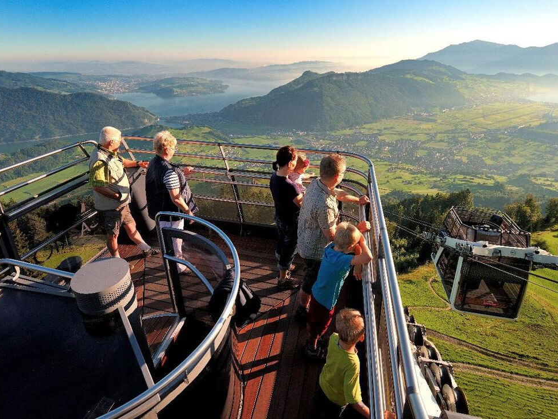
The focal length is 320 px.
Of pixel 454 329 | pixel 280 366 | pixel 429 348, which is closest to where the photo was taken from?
pixel 280 366

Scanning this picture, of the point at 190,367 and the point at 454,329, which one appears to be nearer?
the point at 190,367

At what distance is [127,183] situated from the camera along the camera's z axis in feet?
13.1

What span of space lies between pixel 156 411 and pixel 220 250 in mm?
1014

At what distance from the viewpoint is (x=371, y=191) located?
3038 millimetres

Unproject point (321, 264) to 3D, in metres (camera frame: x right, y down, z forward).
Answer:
(0.35, 0.45, 2.58)

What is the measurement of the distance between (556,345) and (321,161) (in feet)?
162

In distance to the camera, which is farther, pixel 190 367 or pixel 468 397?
pixel 468 397

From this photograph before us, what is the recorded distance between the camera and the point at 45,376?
1377mm

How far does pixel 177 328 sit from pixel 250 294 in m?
1.16

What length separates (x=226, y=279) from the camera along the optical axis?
1.89 meters

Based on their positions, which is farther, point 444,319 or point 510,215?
point 510,215

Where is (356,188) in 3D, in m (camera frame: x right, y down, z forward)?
(0.91, -0.24, 3.75)

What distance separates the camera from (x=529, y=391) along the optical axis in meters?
29.5

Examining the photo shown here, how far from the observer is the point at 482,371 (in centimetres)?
3184

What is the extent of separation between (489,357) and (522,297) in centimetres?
2707

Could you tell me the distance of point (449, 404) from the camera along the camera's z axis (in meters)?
7.46

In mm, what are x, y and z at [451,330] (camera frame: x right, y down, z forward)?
(20346, 14242, 37722)

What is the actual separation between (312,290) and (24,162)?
3.60 m

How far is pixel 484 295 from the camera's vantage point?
46.9 feet

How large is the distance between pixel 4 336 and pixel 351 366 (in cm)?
196

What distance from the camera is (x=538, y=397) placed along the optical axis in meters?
29.6

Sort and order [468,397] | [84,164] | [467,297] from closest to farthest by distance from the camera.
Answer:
[84,164] < [467,297] < [468,397]
